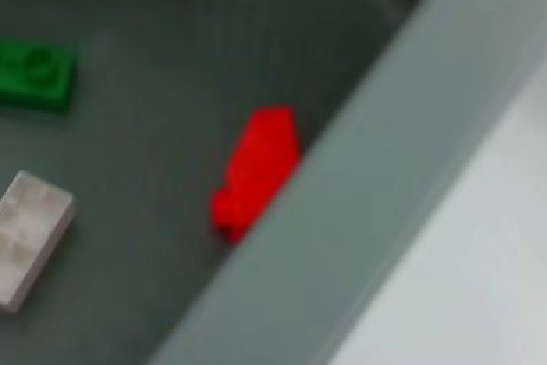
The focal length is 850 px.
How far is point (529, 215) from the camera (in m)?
0.235
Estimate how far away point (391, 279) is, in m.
0.228
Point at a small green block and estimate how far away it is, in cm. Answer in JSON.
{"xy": [17, 74], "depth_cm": 23.2}
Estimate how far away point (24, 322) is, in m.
0.216
